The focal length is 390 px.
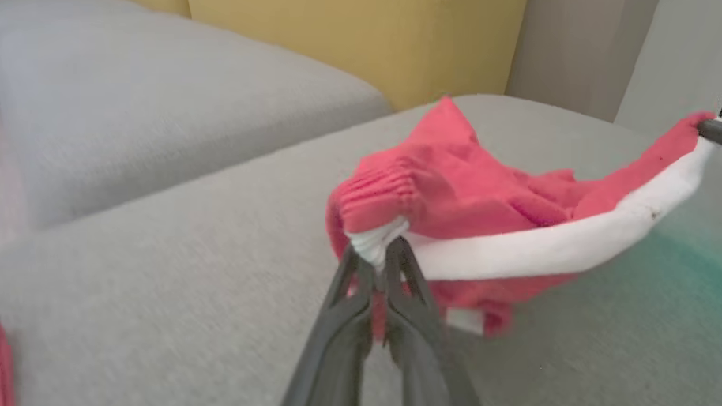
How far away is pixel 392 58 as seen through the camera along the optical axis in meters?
0.752

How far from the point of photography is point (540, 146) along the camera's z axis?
1.382ft

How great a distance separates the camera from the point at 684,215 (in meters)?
0.321

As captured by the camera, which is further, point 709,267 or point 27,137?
point 27,137

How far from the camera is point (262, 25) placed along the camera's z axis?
3.451 ft

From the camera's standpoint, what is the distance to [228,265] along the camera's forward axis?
0.246m

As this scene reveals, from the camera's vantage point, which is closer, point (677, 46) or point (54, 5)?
point (677, 46)

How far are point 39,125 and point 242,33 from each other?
0.733 metres

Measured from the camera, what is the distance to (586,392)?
181 millimetres

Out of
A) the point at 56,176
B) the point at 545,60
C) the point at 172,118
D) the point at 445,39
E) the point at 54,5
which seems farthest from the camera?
the point at 54,5

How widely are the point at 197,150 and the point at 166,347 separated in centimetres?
37.5

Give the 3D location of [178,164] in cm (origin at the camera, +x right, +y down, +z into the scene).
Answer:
(-23.3, -4.9, 50.4)

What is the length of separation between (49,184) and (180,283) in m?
0.353

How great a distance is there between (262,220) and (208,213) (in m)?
0.047

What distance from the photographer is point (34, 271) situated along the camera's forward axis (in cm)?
24.9

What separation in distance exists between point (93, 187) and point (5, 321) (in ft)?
0.939

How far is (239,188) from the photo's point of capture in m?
0.335

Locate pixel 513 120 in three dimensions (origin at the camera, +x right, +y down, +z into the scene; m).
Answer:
(0.199, -0.108, 0.500)

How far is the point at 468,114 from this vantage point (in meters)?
0.519

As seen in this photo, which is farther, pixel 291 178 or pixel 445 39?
pixel 445 39

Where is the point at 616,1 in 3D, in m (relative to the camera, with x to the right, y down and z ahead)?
(0.479, -0.380, 0.704)

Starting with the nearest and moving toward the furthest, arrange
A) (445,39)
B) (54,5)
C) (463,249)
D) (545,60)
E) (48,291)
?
(463,249) → (48,291) → (445,39) → (545,60) → (54,5)

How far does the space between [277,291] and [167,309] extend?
0.197 ft
